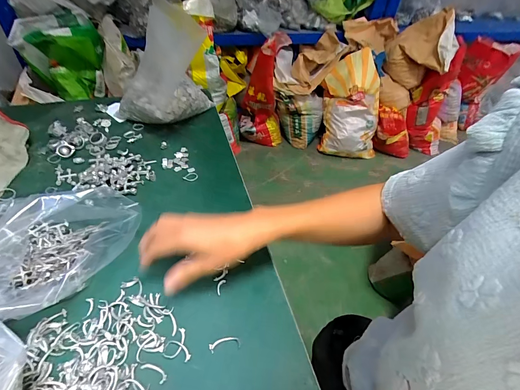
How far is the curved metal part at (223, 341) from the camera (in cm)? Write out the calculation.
Edge pixels: (208, 347), (239, 340)
Physical size ~ 3.4 cm
Size in the image = sqrt((239 - 208)**2 + (347 - 340)**2) = 32 px
Focal length ~ 280 px
Distance = focal length * physical size / size in the image = 280 * 3.4 / 32 = 29.8 cm
